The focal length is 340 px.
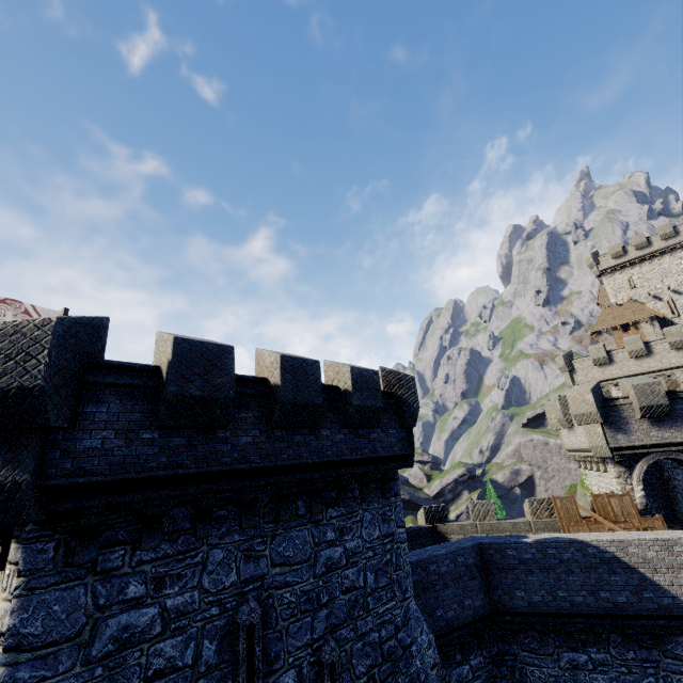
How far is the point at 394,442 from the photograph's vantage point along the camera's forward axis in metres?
11.5

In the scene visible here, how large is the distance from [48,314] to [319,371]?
1214 cm

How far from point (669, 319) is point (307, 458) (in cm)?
5206

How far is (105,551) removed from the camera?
237 inches

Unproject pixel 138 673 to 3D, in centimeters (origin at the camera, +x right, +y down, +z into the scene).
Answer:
(-348, 568, 584)

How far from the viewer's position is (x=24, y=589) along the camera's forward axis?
5.29 metres

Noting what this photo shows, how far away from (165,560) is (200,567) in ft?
2.36

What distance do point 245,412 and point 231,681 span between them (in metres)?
5.19

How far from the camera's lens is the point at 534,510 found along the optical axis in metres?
18.4

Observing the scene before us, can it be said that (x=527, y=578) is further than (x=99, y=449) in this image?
Yes

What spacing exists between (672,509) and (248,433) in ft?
85.0

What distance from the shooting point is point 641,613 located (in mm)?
12945

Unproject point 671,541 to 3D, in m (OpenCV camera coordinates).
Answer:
(12.88, 7.80, 13.32)

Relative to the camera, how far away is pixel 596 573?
44.9 feet

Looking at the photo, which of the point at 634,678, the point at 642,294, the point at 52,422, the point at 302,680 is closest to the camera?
the point at 52,422

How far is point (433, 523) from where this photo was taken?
19344 millimetres

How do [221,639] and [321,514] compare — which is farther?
[321,514]

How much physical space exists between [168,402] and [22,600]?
346 cm

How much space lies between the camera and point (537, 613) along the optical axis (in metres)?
13.8

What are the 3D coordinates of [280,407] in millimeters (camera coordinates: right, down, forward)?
(-1487, 1590, 8273)

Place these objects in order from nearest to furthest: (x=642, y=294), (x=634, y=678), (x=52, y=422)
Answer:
(x=52, y=422) → (x=634, y=678) → (x=642, y=294)

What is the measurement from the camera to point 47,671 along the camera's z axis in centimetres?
516

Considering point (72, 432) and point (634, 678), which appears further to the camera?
point (634, 678)
